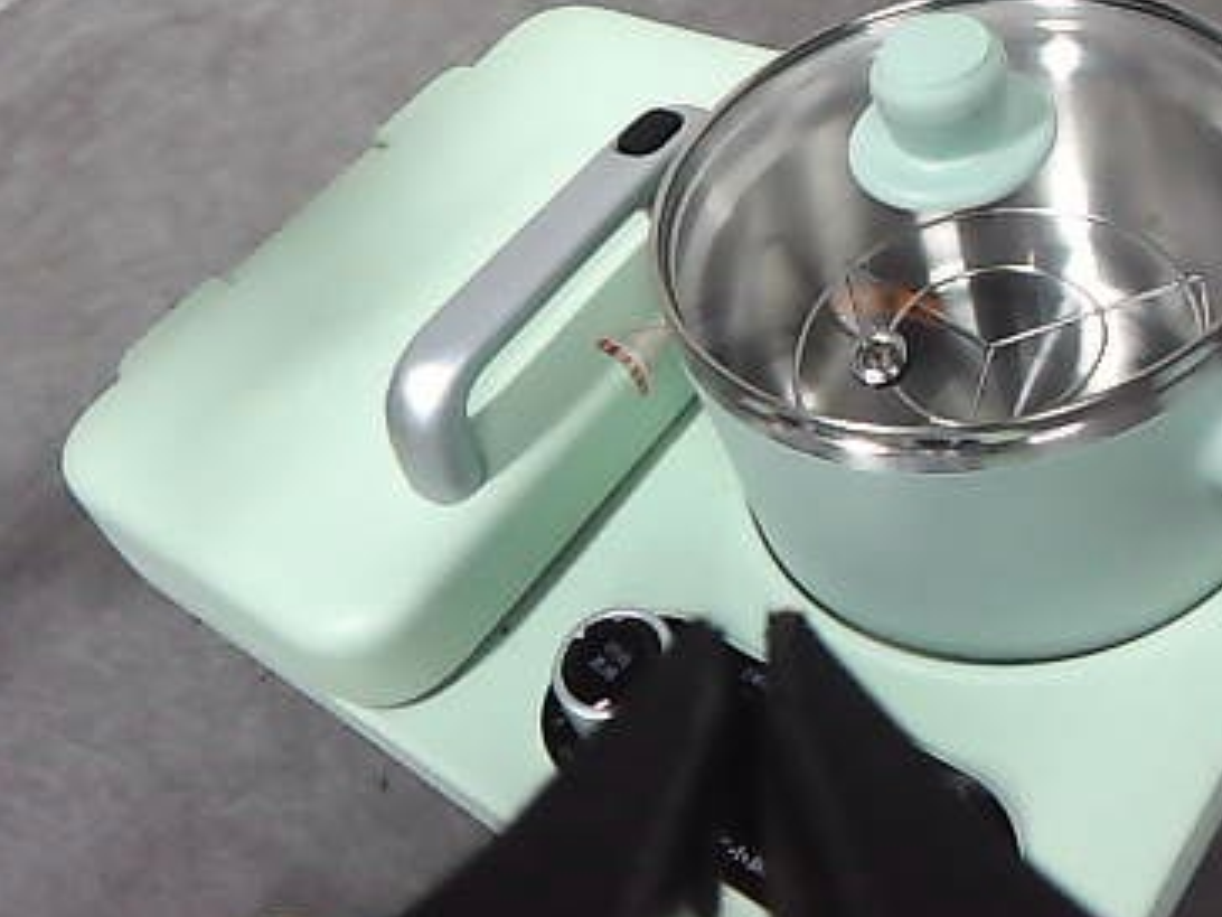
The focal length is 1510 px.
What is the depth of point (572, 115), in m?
0.53
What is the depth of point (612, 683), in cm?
37.9
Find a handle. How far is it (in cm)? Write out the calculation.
Position in the image: (448, 357)
Endpoints: (407, 476), (608, 147)
Size in the image = √((608 - 407)² + (476 - 147)²) = 386 px
Physical size ≈ 11.2 cm
Depth = focal length · physical size / size in the image = 1510 · 11.2 / 386 = 43.8 cm
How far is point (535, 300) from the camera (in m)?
0.42
